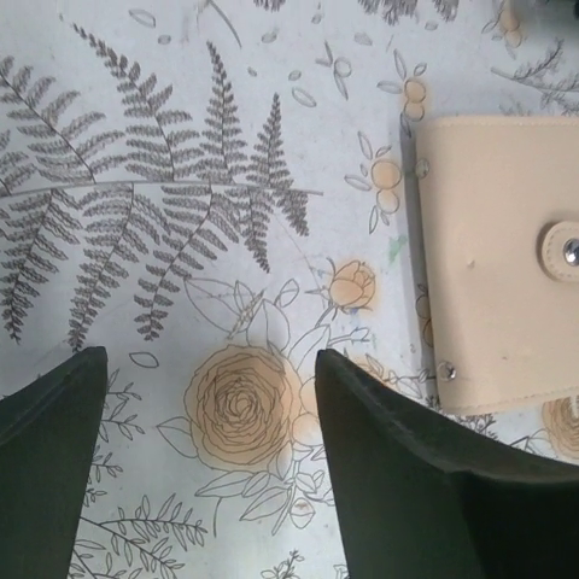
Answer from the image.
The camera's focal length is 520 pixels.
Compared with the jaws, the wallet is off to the right.
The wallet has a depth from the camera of 18.6cm.
